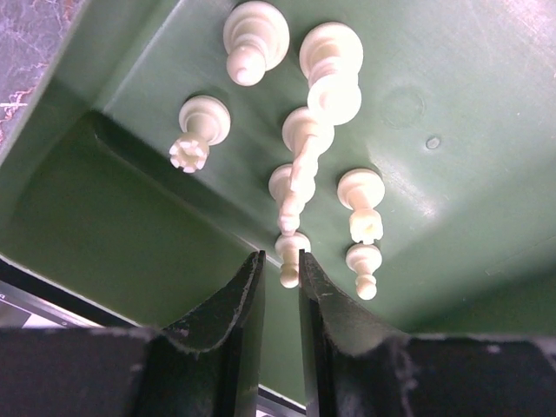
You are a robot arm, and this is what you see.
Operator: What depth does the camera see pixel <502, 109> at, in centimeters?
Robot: about 12.4 cm
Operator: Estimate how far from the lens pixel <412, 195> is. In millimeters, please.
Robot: about 149 mm
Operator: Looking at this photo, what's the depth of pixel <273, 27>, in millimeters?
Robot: about 106 mm
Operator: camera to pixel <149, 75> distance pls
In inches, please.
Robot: about 4.9 in
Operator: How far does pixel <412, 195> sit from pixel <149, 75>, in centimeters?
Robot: about 10.7 cm
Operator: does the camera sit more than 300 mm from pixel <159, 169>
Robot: no
